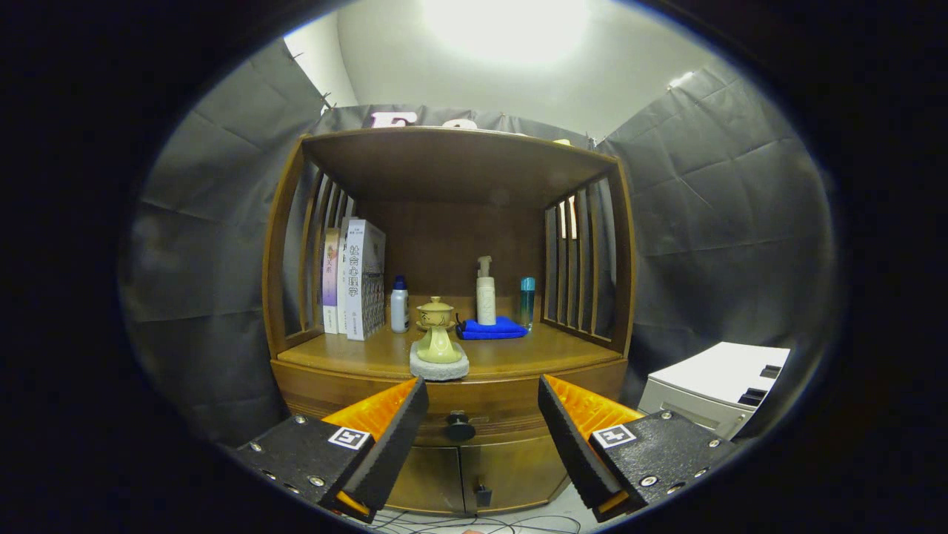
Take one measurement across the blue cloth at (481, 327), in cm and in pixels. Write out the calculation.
Actual size ≈ 13.0 cm
Edge pixels: (457, 329), (521, 326)
Apparent size = √((521 - 457)² + (329 - 326)²) = 64 px
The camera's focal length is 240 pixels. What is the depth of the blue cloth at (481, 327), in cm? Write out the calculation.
Distance from the camera = focal length × actual size / apparent size = 240 × 13.0 / 64 = 48.8 cm
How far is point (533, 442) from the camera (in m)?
0.281
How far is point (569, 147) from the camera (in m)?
0.319
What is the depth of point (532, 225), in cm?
65.8
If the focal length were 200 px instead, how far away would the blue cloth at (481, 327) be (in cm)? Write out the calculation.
Distance from the camera = focal length × actual size / apparent size = 200 × 13.0 / 64 = 40.6 cm
